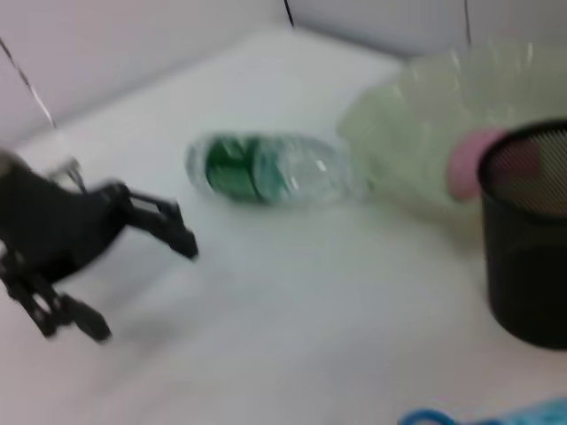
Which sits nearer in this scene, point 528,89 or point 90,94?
point 528,89

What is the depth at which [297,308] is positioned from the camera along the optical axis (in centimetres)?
38.1

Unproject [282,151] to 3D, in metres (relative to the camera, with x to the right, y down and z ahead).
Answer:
(-0.006, -0.052, 0.446)

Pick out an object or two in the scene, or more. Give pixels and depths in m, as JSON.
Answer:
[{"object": "plate", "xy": [417, 134], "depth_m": 0.486}, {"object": "bottle", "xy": [266, 169], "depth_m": 0.448}]

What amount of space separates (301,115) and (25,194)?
0.342m

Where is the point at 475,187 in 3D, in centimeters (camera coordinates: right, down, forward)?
(13.3, -1.9, 38.5)

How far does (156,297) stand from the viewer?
432 millimetres

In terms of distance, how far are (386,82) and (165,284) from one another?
0.265m

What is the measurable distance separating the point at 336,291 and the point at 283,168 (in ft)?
0.389

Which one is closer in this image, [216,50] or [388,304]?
[388,304]

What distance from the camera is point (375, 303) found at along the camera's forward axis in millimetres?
365

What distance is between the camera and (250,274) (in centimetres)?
42.3

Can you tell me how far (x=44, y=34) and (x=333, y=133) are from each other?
44.4 cm

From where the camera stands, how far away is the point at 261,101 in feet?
2.191

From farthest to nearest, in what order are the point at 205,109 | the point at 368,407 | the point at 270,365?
the point at 205,109, the point at 270,365, the point at 368,407

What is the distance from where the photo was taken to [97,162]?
2.158ft

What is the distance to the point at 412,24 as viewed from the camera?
60.8 cm

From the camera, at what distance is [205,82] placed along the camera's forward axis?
0.767 meters
